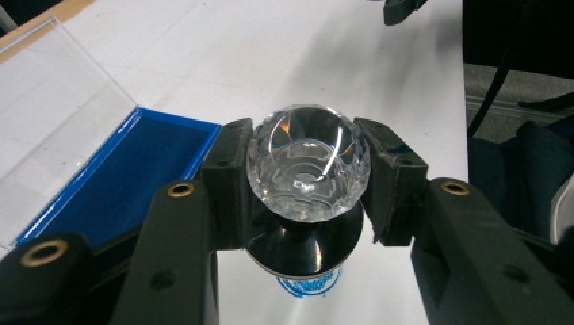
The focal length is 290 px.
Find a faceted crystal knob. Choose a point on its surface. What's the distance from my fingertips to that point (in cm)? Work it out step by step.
Where the fingertips would meet: at (300, 150), depth ≈ 10.8 cm
Faceted crystal knob: at (325, 186), depth ≈ 9.0 cm
Ahead = object depth − fingertip depth = 9.0 − 10.8 = -1.8 cm
Right of the fingertips ≈ 0.7 cm
Down from the fingertips ≈ 1.2 cm
Total distance = √(ahead² + right² + down²) = √((-1.8)² + 0.7² + 1.2²) = 2.3 cm
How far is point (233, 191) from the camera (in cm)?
7.9
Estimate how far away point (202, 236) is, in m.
0.06
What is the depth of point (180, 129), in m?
0.24
